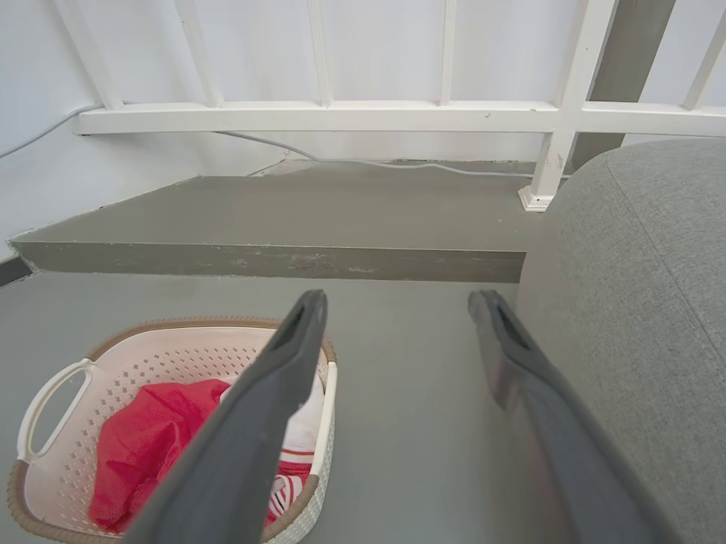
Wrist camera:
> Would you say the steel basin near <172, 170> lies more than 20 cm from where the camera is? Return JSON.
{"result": null}
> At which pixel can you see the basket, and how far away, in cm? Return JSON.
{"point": [153, 355], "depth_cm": 46.4}
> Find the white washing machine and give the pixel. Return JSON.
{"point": null}
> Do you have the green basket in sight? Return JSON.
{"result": false}
